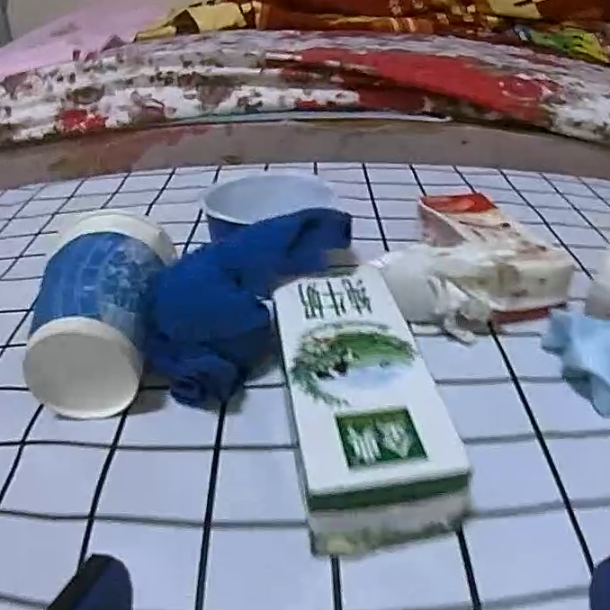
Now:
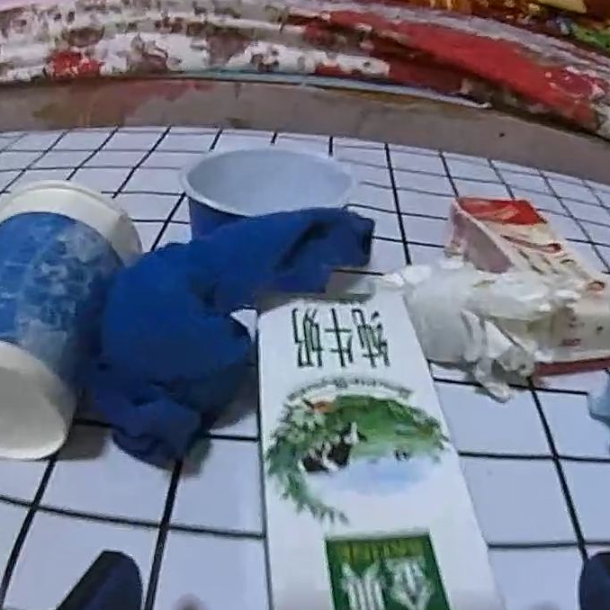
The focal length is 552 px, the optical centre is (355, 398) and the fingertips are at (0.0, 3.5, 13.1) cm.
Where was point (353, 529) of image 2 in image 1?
[353, 409]
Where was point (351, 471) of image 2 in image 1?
[349, 376]
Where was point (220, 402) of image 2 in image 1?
[251, 359]
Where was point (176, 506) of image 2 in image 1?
[225, 433]
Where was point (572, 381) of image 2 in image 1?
[526, 326]
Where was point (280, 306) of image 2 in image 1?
[288, 283]
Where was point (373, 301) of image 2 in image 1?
[358, 274]
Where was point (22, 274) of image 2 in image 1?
[96, 273]
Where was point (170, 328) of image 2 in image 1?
[209, 303]
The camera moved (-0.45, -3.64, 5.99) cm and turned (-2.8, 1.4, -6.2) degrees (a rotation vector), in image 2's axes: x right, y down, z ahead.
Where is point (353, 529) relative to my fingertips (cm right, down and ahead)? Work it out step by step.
Same point in image 1: (353, 409)
Lens distortion: small
With the camera's turn undone = (353, 409) rotated by (2.8, -1.4, 6.2) degrees = (340, 381)
Disparity in y = 381 − 529 = -148 px
Pixels from centre = 381 − 398 = -17 px
Depth = (focal length × move down − pixels from centre × move ahead) ÷ disparity = (552 × (-3.64) − (-17) × 5.99) ÷ (-148) = (-2009.28 − (-101.83)) ÷ (-148) = -1907.45 ÷ (-148) = 12.9 cm
Right of the camera = (x − centre x) × depth ÷ focal length = (353 − 355) × 12.9 ÷ 552 = 0.0 cm
Down from the camera = (y − centre y) × depth ÷ focal length = (529 − 398) × 12.9 ÷ 552 = 3.1 cm
From the fingertips = (right, down, depth) − fingertips = (0.0, 3.1, 12.9) − (0.0, 3.5, 13.1) = (0.0, -0.4, -0.2) cm
Between the fingers? yes
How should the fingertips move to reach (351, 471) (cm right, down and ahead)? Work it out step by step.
Same point in image 1: (349, 376)
Lens distortion: small
With the camera's turn undone = (349, 376) rotated by (2.8, -1.4, 6.2) degrees = (339, 348)
Disparity in y = 348 − 471 = -123 px
Pixels from centre = 348 − 398 = -50 px
Depth = (focal length × move down − pixels from centre × move ahead) ÷ disparity = (552 × (-3.64) − (-50) × 5.99) ÷ (-123) = (-2009.28 − (-299.5)) ÷ (-123) = -1709.78 ÷ (-123) = 13.9 cm
Right of the camera = (x − centre x) × depth ÷ focal length = (351 − 355) × 13.9 ÷ 552 = -0.1 cm
Down from the camera = (y − centre y) × depth ÷ focal length = (471 − 398) × 13.9 ÷ 552 = 1.8 cm
From the fingertips = (right, down, depth) − fingertips = (-0.1, 1.8, 13.9) − (0.0, 3.5, 13.1) = (-0.1, -1.7, 0.8) cm
Between the fingers? maybe
